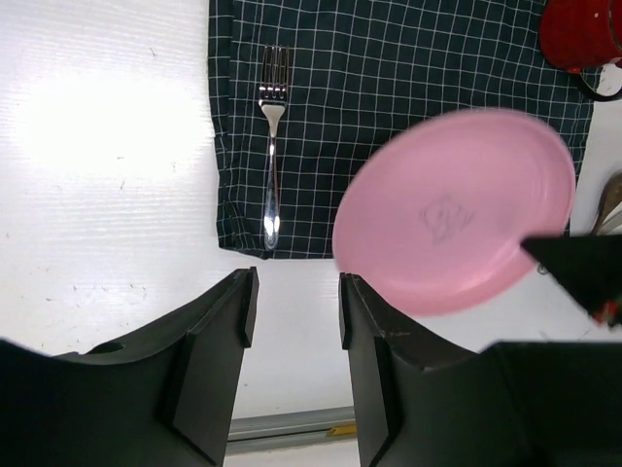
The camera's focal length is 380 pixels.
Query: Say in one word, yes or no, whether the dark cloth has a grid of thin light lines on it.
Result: Yes
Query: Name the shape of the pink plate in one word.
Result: Oval
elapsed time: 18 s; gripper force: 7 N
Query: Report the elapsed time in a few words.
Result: 18 seconds
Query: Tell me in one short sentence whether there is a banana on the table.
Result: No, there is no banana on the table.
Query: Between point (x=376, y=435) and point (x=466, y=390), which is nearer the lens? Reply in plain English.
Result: In the comparison between point (x=466, y=390) and point (x=376, y=435), the closer to the camera is point (x=466, y=390).
